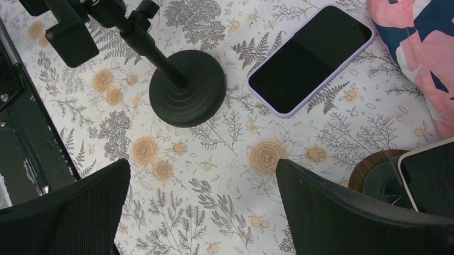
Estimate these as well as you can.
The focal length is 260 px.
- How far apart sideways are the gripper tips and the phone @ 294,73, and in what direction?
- Right 0.110 m
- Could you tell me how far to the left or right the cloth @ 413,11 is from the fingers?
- Right 0.219 m
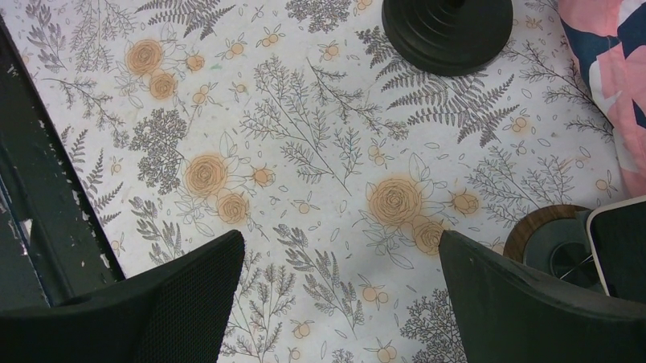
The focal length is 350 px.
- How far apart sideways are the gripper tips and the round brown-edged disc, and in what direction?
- Right 0.165 m
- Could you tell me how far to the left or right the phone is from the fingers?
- Right 0.154 m
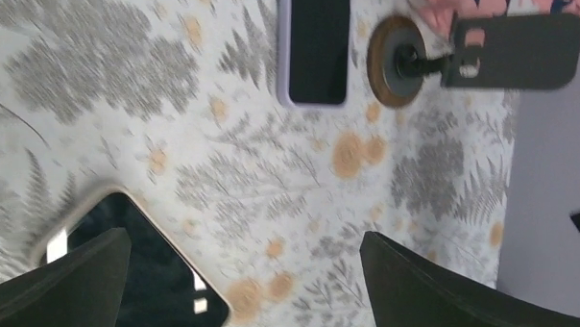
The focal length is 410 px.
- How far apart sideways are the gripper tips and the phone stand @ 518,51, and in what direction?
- Right 0.228 m
